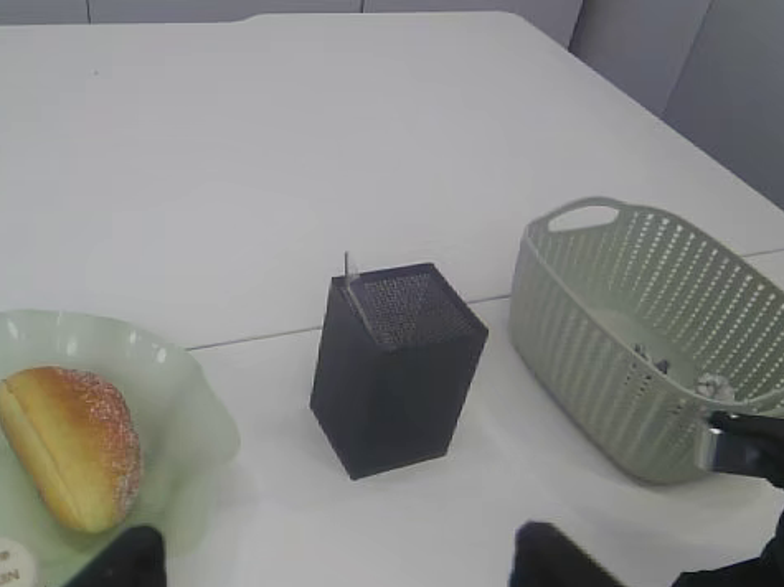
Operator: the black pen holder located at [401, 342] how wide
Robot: 9.4 centimetres
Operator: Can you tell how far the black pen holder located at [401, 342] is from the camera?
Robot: 44.7 centimetres
